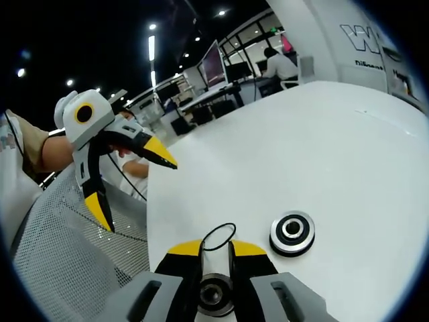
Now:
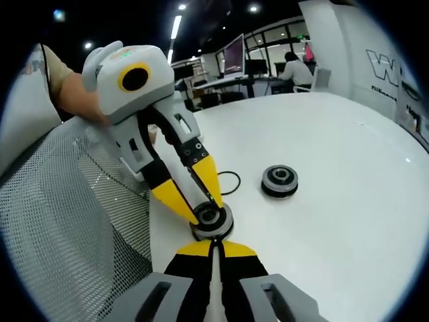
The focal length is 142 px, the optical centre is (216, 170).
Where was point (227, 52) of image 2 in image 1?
[205, 63]
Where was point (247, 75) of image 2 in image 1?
[230, 83]
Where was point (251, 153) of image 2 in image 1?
[252, 189]
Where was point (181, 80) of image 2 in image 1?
[170, 100]
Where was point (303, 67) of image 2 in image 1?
[284, 60]
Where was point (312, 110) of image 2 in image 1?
[310, 107]
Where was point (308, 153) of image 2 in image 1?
[321, 174]
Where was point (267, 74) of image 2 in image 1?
[251, 76]
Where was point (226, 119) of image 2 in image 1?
[218, 141]
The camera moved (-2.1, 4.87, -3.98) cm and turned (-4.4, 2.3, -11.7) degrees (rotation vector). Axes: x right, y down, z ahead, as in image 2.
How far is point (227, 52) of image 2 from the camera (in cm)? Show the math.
Match in image 1: (205, 63)
Lens distortion: too large to triangulate
Depth by eye ≈ 64.9 cm
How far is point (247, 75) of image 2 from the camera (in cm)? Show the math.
Match in image 1: (230, 83)
Lens distortion: too large to triangulate
Depth by eye ≈ 54.9 cm
